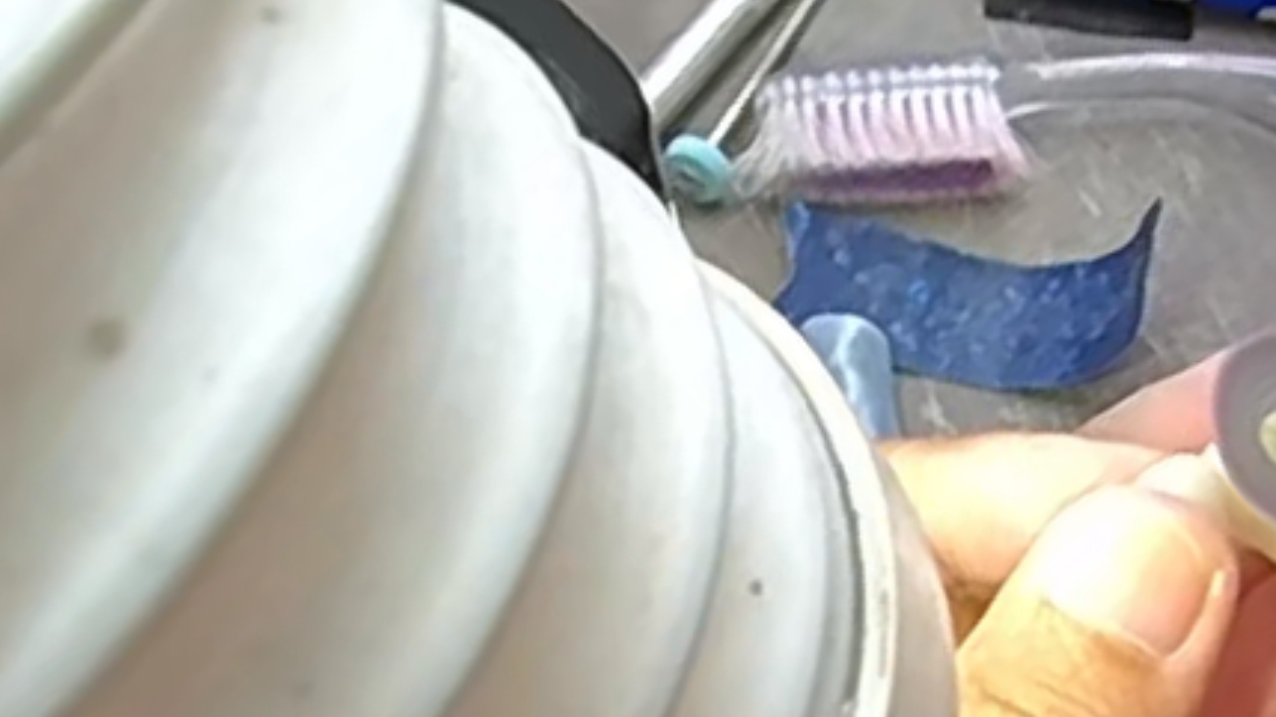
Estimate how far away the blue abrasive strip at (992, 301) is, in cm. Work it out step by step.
Edges: (777, 303), (1148, 298)
Real span ≈ 5.1 cm
Apparent span = √((1148 - 777)² + (303 - 298)²) = 371 px
Focal length ≈ 1770 px
Depth = focal length · real span / apparent span = 1770 · 5.1 / 371 = 24.3 cm
